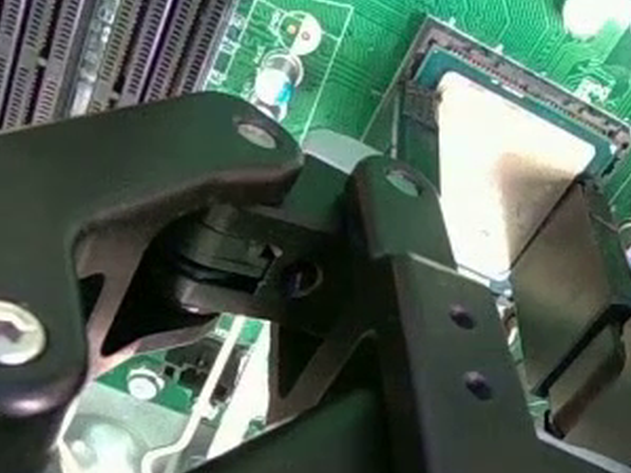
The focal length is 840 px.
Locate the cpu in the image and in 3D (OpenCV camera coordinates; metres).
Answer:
[503, 186], at (0.034, -0.009, 0.152)

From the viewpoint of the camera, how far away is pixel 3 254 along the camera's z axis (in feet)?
0.26

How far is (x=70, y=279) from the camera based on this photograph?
0.262 ft

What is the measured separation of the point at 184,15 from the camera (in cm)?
14.4

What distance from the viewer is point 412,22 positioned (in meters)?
0.14

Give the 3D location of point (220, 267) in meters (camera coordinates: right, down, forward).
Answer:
(-0.012, 0.004, 0.113)

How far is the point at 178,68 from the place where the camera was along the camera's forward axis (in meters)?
0.15

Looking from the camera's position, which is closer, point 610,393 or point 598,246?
point 610,393

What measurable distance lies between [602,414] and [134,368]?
0.11 metres

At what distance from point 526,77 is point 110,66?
0.07 meters

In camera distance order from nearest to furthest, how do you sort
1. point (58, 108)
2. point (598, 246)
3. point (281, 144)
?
point (281, 144)
point (598, 246)
point (58, 108)

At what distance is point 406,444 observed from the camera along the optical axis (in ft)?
0.25

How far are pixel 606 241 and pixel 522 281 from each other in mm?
23

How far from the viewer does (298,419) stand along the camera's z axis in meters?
0.08

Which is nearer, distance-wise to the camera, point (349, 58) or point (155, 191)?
point (155, 191)

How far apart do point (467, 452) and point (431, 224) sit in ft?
0.14

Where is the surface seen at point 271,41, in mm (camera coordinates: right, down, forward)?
(-7, -33, 149)

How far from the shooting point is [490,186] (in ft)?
0.50
